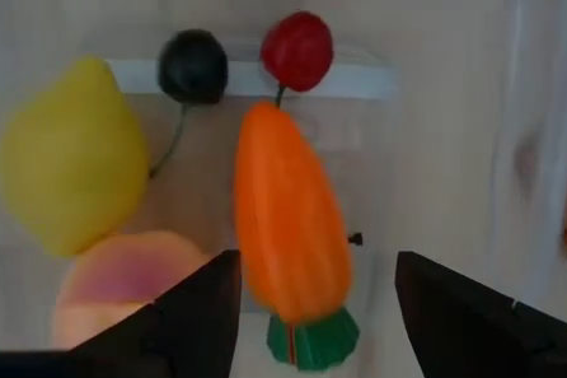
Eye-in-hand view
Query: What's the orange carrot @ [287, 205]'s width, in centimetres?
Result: The orange carrot @ [287, 205]: about 3.2 cm.
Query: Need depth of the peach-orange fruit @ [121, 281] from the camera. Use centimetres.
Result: The camera is 11.9 cm from the peach-orange fruit @ [121, 281].
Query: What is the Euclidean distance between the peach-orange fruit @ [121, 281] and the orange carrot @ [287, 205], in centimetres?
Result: About 5.3 cm apart.
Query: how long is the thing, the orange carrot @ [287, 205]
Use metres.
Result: I make the orange carrot @ [287, 205] about 0.082 m.
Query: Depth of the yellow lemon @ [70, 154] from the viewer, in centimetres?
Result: The depth is 11.1 cm.
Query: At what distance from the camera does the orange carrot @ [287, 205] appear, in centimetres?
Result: The depth is 11.7 cm.
